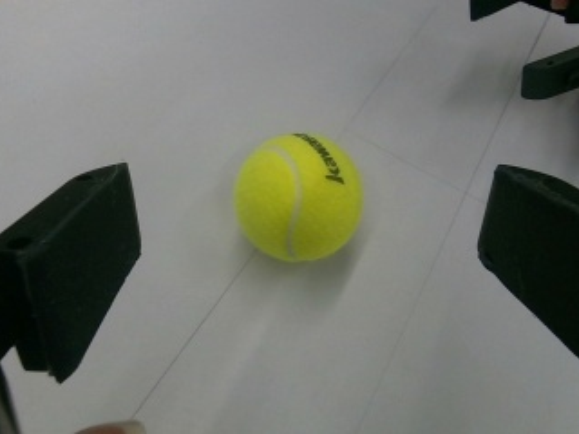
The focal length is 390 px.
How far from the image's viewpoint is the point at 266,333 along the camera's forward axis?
20.3 centimetres

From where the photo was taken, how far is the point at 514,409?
19.8 cm

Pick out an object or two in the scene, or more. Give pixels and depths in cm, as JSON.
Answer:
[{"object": "ball", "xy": [299, 196], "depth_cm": 17.7}]

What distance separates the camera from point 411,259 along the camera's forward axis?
235mm

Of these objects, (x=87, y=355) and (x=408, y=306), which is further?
(x=408, y=306)

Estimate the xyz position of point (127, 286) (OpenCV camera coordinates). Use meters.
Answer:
(-0.086, 0.037, 0.207)

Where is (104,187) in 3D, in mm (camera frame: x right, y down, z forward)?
(-39, -6, 82)

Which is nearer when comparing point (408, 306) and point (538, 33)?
point (408, 306)

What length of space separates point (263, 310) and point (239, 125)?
0.430 ft

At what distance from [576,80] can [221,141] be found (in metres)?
0.211

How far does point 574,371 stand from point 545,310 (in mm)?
179

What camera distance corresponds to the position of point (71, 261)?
2.78 inches

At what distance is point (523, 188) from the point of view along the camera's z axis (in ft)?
0.268

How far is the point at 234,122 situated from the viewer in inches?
10.77

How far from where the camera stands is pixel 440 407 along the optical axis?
194 mm

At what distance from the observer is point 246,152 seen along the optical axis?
0.261 meters

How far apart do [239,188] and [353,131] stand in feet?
0.403
